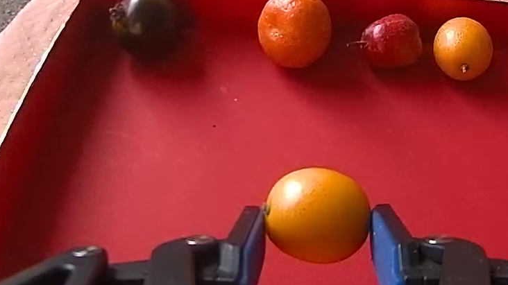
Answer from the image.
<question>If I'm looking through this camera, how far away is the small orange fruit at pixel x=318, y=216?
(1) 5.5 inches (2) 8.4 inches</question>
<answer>1</answer>
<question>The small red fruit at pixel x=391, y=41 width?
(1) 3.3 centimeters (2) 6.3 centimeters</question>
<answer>1</answer>
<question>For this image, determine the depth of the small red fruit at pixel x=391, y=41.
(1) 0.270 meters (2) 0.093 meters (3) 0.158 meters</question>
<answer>1</answer>
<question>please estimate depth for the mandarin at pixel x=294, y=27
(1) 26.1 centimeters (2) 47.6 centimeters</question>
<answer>1</answer>
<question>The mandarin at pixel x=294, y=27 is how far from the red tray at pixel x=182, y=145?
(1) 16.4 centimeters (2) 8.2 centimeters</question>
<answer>2</answer>
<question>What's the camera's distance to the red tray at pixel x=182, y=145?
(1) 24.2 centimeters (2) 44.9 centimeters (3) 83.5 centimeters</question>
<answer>1</answer>
